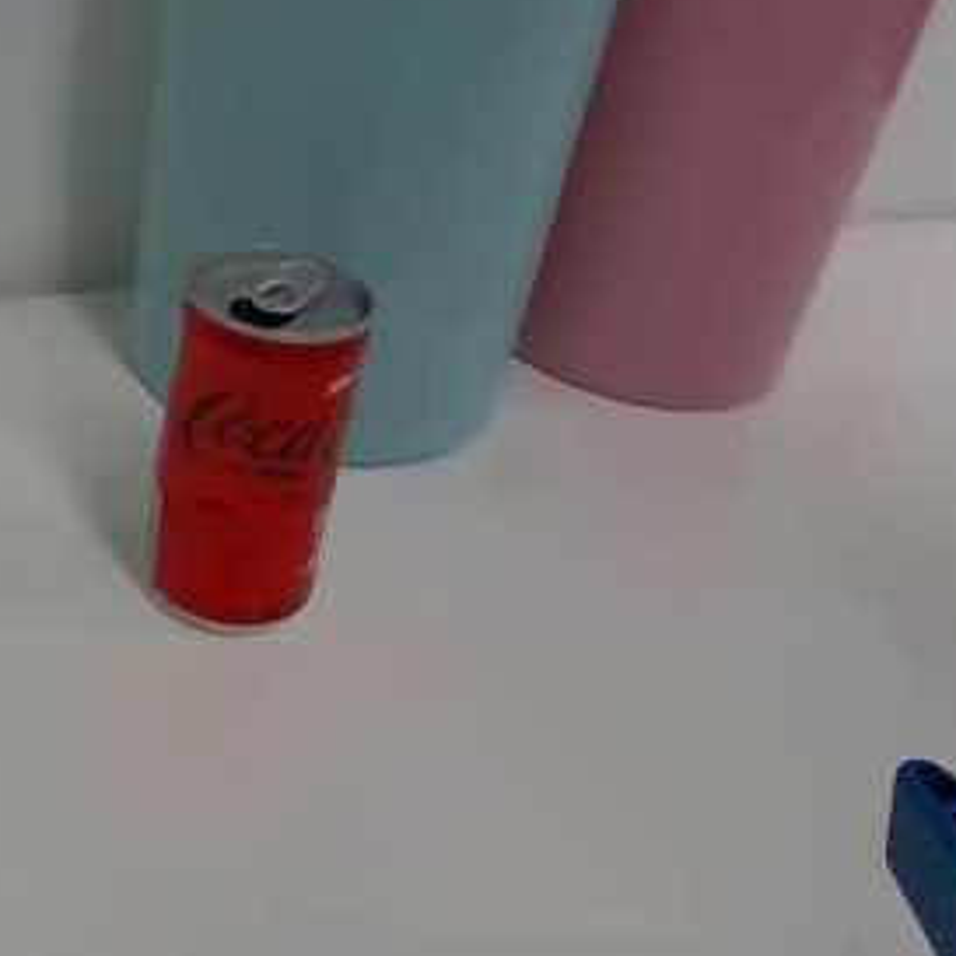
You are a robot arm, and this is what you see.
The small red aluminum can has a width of 5 centimeters.
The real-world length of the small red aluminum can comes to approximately 11 centimeters.
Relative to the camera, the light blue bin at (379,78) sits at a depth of 42 centimeters.
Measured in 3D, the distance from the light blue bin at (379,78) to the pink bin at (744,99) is 17 centimeters.
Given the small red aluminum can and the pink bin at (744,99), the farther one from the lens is the pink bin.
